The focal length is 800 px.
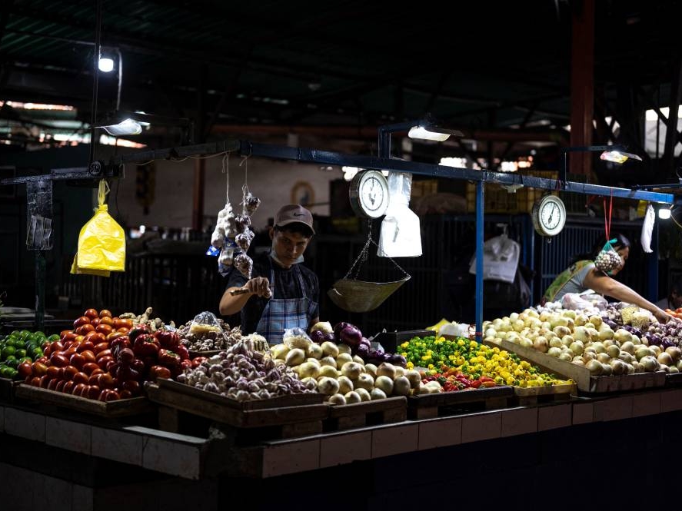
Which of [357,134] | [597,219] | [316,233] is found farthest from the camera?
[357,134]

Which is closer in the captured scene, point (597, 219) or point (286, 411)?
point (286, 411)

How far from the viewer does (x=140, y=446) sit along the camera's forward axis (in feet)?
11.5

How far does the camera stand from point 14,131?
18816 millimetres

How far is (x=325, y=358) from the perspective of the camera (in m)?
4.20

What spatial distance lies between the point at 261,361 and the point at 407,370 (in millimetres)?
855

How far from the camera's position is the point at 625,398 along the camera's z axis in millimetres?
5135

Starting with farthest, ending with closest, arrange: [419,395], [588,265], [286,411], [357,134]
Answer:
[357,134], [588,265], [419,395], [286,411]

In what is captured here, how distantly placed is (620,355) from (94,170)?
145 inches

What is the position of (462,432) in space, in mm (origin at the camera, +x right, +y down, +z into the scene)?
(633, 922, 4193)

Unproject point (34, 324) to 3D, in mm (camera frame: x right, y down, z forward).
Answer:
(-2223, 501, 5782)

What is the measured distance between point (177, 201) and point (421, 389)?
16108 millimetres

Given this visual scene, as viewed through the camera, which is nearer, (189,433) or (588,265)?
(189,433)

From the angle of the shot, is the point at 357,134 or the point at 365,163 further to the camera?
the point at 357,134

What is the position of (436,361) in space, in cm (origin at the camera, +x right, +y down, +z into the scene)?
(60, 67, 507)

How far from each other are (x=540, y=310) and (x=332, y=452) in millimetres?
3469

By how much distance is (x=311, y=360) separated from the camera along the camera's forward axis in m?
4.10

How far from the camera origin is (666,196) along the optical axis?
7.40m

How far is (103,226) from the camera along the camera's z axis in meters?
5.25

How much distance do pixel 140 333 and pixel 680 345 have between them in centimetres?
413

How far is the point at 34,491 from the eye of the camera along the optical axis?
4103 mm

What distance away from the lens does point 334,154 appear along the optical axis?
4.59m

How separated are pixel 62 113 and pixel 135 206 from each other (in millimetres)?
2617
